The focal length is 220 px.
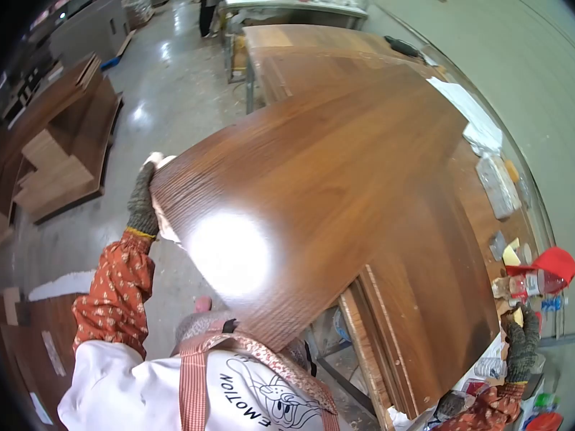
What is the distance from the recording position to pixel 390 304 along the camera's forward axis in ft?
1.06

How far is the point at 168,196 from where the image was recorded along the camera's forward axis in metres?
0.33

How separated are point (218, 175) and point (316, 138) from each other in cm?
19.7

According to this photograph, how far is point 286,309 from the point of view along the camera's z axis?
290mm

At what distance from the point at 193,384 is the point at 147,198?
0.29 metres

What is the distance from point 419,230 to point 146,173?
0.51 meters

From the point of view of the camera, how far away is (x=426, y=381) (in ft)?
0.89

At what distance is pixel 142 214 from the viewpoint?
311 millimetres

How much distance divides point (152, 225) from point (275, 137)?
277 millimetres

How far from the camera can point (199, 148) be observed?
370mm

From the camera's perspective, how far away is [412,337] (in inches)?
12.05

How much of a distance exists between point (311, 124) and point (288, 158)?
10.4cm

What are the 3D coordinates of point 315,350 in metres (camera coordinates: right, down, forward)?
(0.147, 0.781, 1.093)

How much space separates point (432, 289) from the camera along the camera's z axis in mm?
343

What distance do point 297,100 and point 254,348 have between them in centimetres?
48.4

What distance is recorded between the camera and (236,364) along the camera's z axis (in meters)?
0.20

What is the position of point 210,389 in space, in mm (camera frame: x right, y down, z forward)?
(-78, 164, 153)

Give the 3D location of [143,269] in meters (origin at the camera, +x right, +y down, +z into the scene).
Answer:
(-0.233, 0.084, 0.291)
